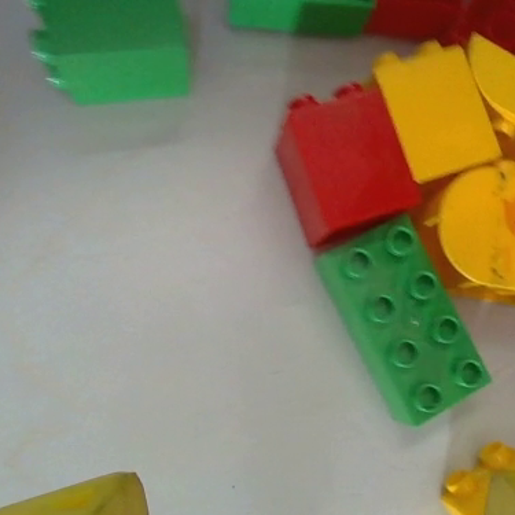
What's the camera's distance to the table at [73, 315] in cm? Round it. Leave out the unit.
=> 17
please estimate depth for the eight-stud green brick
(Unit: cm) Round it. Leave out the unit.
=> 17
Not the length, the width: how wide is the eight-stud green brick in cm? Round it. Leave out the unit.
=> 3
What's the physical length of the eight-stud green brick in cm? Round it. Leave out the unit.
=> 6
